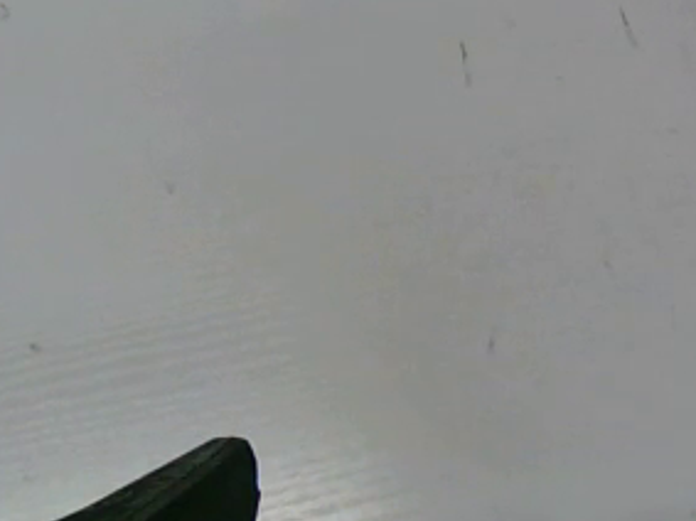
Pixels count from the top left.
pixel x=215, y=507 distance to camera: 13.3 centimetres
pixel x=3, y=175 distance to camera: 32.8 centimetres
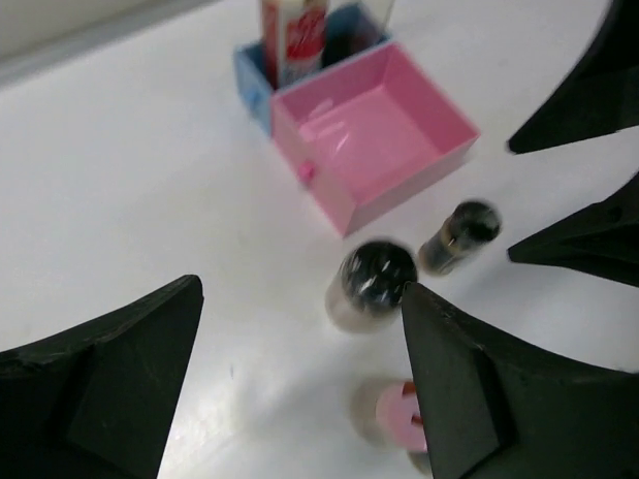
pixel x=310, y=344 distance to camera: 39.4 centimetres
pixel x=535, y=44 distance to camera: 58.3 centimetres
